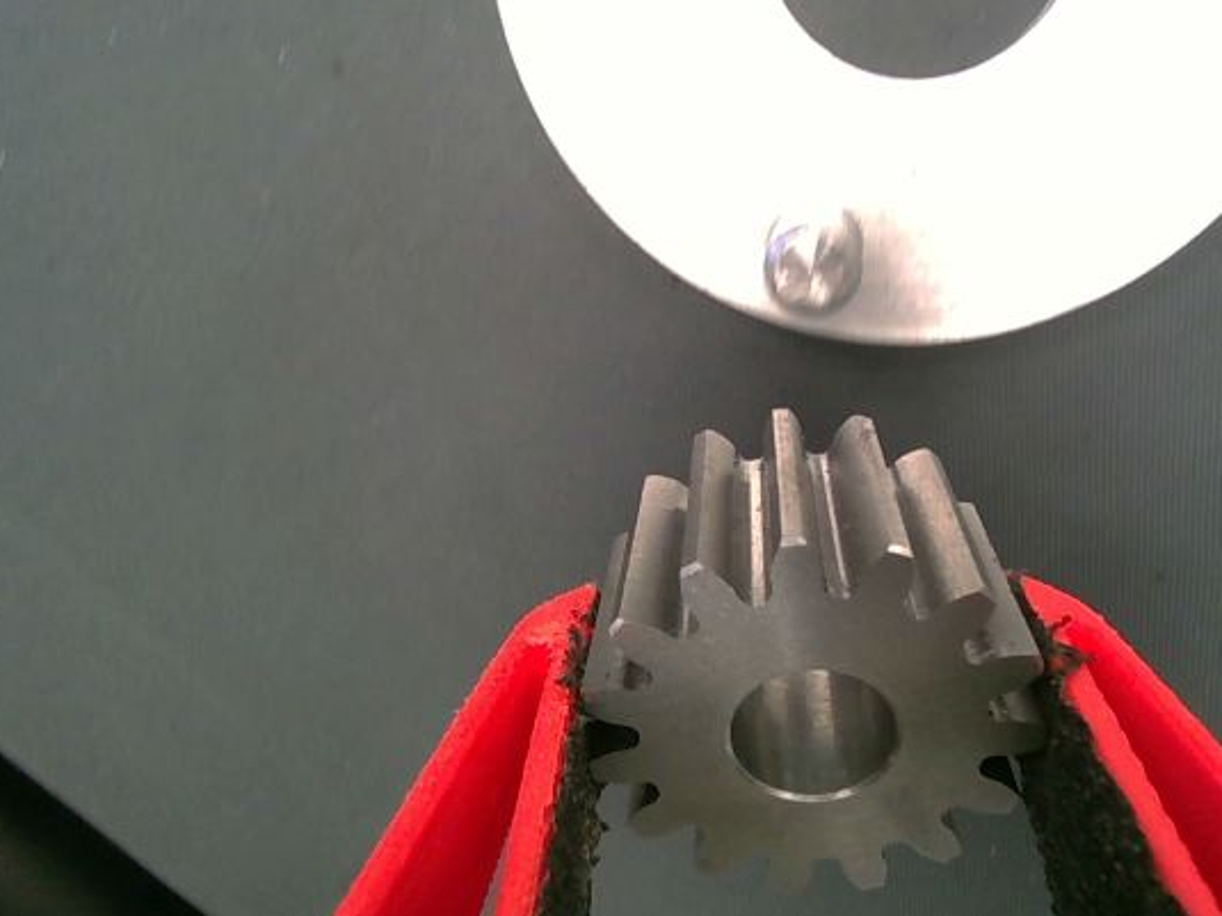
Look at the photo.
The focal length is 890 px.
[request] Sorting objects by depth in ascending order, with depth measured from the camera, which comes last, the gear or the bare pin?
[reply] The bare pin.
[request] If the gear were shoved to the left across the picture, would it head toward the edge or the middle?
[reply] The middle.
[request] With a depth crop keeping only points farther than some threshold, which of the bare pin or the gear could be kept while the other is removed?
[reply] The bare pin.
